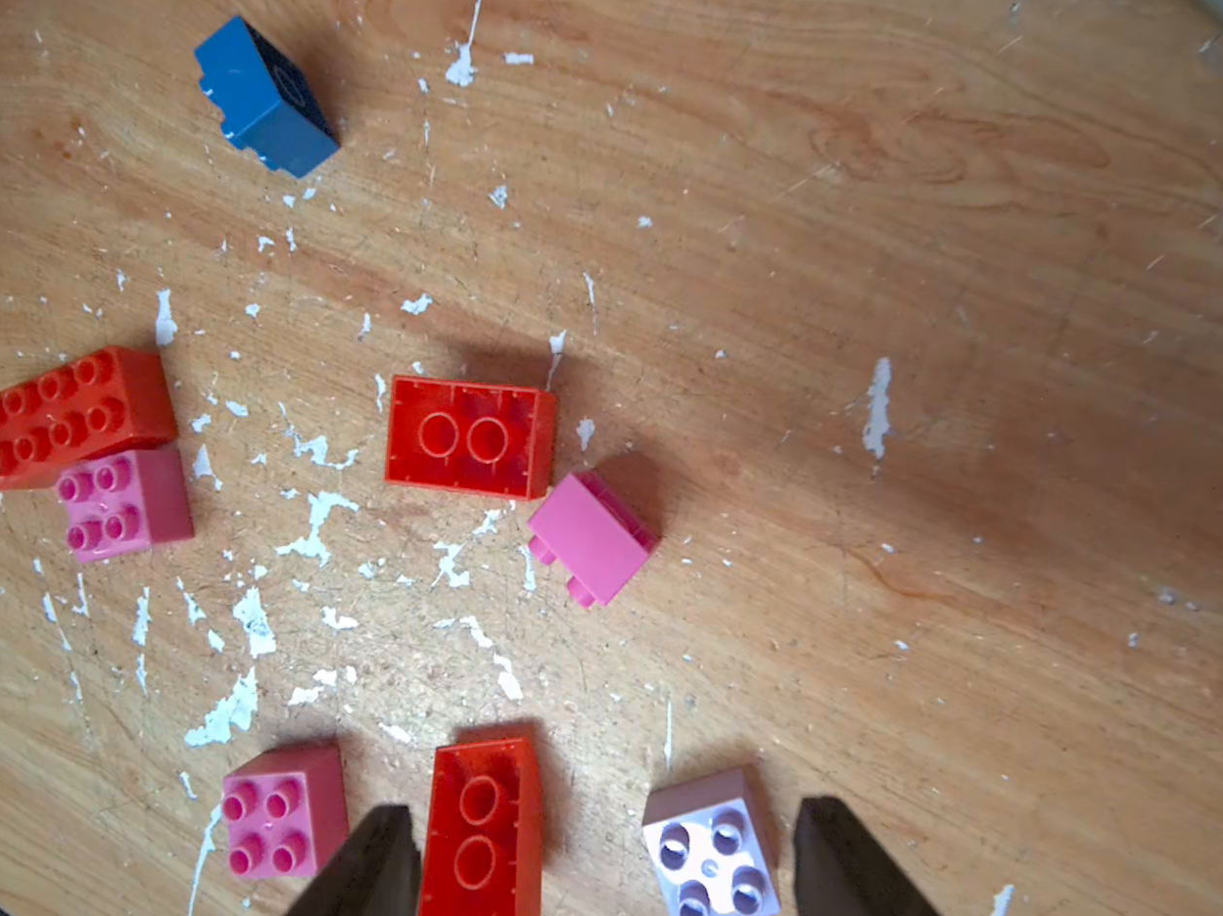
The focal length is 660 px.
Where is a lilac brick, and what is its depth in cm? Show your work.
Location: (711, 849)
Edge pixels: (655, 871), (762, 838)
Span in pixels = √((762 − 655)² + (871 − 838)²) = 112 px
Physical span ≈ 3.2 cm
Distance = focal length × physical span / span in pixels = 660 × 3.2 / 112 = 18.9 cm
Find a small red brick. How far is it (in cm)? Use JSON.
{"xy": [484, 835], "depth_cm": 20.4}
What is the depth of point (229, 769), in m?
0.243
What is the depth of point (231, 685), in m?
0.242
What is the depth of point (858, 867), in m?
0.078
